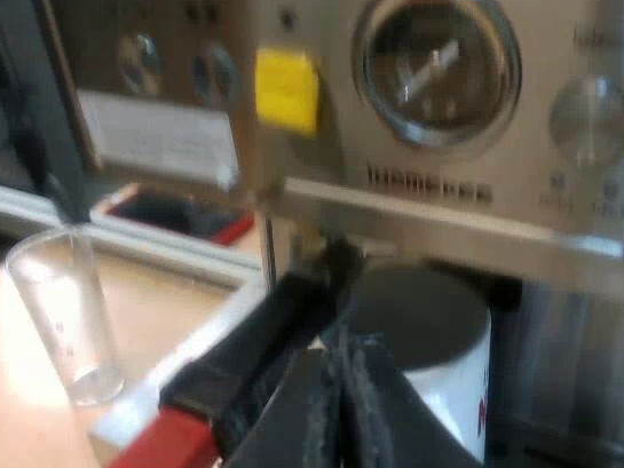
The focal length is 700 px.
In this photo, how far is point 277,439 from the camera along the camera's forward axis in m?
0.09

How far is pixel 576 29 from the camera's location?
16.0cm

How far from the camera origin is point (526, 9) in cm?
16.4

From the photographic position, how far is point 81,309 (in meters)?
0.47

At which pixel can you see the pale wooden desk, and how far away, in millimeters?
[0,422], 488 millimeters

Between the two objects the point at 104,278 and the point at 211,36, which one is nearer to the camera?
the point at 211,36

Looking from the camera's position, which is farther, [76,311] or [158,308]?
[158,308]

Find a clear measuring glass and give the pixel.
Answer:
(63, 314)

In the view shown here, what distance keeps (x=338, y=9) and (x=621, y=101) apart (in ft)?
0.25

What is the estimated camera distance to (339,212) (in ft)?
0.73

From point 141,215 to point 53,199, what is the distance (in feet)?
0.32

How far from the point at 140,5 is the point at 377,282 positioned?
0.553ft

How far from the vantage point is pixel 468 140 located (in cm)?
18.7

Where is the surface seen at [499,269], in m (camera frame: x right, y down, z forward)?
(0.055, 0.010, 0.203)

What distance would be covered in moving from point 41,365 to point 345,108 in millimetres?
417

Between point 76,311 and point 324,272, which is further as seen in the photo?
point 76,311

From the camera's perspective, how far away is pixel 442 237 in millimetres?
207

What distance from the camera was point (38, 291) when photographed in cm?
44.1

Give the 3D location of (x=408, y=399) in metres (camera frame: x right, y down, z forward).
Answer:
(0.013, 0.023, 0.096)
